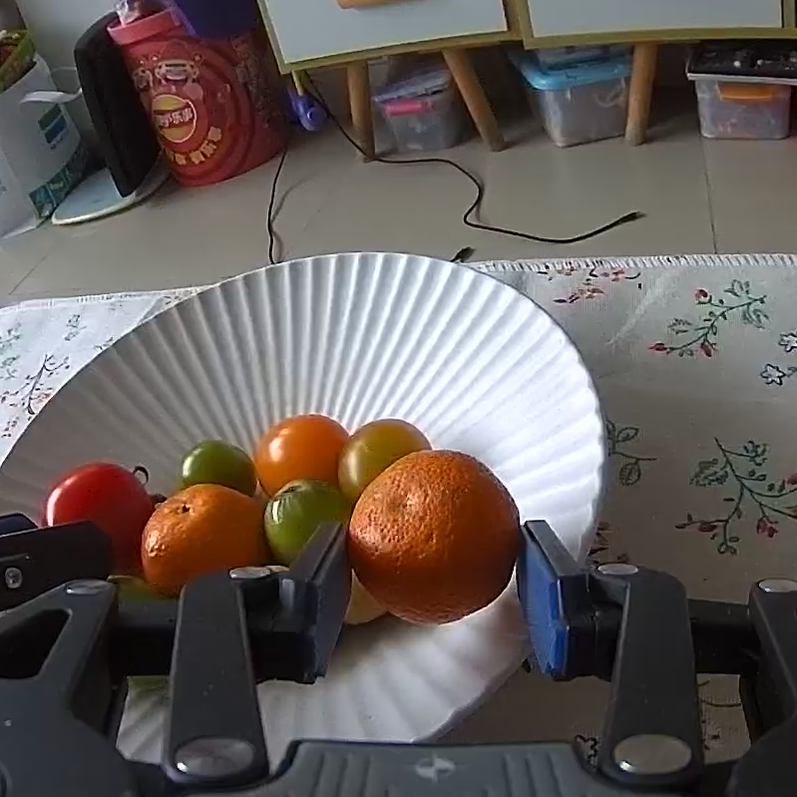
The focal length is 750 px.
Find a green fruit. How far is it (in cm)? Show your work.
Pixel: (290, 510)
Edges: (267, 541), (336, 489)
Apparent span = sqrt((336 - 267)**2 + (541 - 489)**2) = 86 px
Actual span ~ 2.4 cm
Distance from the camera = focal length * actual span / apparent span = 750 * 2.4 / 86 = 20.9 cm
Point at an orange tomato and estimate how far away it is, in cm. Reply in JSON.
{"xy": [301, 447], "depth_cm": 22.1}
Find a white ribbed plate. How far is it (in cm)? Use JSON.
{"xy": [357, 339], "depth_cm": 26.7}
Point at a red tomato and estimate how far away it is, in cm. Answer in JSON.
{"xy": [108, 497], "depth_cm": 20.9}
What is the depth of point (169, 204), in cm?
128.0
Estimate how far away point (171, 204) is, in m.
1.277
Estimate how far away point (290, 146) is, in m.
1.311
